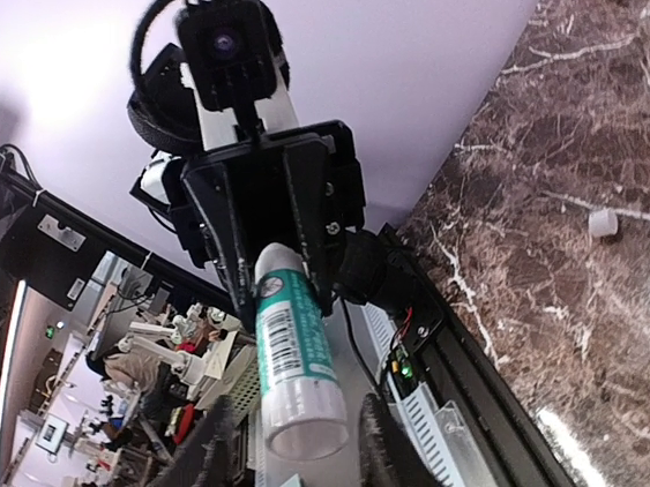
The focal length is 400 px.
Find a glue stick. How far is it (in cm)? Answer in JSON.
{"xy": [304, 411], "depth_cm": 8.8}
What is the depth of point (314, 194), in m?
0.159
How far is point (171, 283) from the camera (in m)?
0.725
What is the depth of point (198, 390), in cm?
119.9
